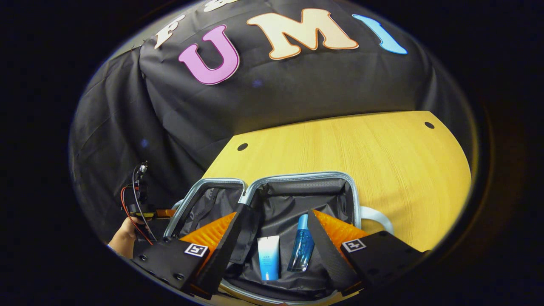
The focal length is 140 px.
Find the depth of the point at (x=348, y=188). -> About 24.0 centimetres
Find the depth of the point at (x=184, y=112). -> About 63.0 centimetres
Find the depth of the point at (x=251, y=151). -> About 57.4 centimetres
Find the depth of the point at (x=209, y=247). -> About 7.1 centimetres
